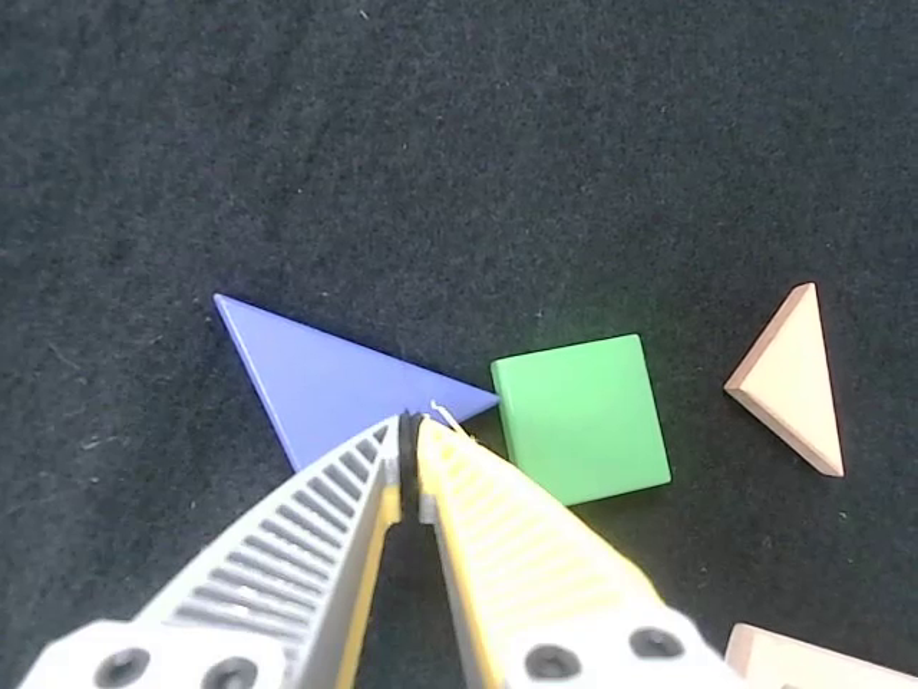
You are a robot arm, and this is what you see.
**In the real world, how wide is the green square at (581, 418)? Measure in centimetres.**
3.6 cm.

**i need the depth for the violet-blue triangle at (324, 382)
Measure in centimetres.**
14.0 cm.

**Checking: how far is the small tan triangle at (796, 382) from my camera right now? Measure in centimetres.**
15.9 cm.

